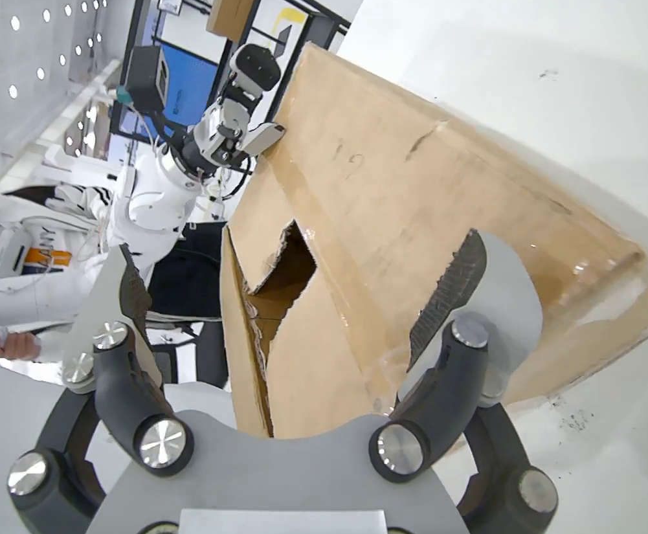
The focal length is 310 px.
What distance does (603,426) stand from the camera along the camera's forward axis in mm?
209

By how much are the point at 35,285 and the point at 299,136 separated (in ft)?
1.886

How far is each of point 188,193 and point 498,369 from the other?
39.7 cm

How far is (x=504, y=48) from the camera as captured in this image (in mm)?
280

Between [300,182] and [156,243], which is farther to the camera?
[156,243]

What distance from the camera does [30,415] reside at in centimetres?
38.8

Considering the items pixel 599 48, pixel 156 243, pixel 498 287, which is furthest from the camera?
pixel 156 243

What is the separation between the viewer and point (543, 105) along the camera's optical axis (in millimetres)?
253

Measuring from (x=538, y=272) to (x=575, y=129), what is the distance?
0.643 ft

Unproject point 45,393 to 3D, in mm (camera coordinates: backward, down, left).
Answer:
(-423, 188, 408)

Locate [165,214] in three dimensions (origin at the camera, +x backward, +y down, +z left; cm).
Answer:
(-41.2, -7.1, 22.5)

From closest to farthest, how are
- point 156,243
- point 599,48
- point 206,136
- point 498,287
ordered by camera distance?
point 498,287 → point 599,48 → point 206,136 → point 156,243

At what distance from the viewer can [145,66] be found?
266 millimetres

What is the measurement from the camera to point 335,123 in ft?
0.788

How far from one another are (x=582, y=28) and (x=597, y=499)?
0.337 m

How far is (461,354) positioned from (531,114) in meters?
0.276

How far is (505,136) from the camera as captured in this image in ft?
0.913

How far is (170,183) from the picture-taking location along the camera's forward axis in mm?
371

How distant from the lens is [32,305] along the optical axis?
508mm

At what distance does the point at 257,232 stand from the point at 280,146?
0.095 metres

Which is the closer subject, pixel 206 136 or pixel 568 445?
pixel 568 445

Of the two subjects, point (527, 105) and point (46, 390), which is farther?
point (46, 390)

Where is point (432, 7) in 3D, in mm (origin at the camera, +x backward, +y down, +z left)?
(-356, -319, -136)
